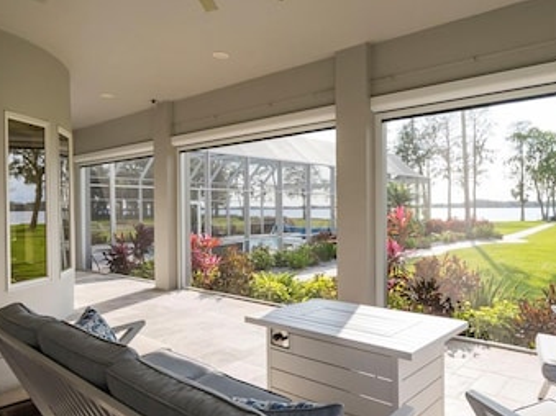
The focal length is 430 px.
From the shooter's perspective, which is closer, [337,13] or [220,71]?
[337,13]

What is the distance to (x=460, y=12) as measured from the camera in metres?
3.51

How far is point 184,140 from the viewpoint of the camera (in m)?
6.69

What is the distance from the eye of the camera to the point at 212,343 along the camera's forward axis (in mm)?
4167

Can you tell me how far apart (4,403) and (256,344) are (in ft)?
6.37

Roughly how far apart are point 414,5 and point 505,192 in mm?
1918

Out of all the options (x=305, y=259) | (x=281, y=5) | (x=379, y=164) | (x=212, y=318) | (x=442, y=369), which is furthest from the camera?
(x=305, y=259)

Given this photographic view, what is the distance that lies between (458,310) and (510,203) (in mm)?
1180

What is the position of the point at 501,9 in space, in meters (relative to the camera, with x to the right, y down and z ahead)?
(1.88, -1.67, 3.40)

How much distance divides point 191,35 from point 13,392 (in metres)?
3.28

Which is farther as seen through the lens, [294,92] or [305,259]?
[305,259]

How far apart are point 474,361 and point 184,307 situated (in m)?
3.66

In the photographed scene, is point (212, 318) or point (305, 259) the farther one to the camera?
point (305, 259)

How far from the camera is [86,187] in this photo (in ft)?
31.6

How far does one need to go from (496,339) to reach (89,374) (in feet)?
11.6

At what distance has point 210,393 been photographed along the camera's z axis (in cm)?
112

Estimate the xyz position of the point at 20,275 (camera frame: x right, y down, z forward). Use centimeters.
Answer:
(-250, 69, 477)

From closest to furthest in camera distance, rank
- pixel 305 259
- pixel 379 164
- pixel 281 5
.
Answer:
pixel 281 5, pixel 379 164, pixel 305 259

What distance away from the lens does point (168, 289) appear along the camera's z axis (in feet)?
22.9

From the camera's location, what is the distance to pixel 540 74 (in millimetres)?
3166

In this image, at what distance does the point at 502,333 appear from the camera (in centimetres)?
368

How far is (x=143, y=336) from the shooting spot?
431 cm

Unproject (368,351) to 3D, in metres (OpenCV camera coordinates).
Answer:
(0.48, 0.74, 2.17)
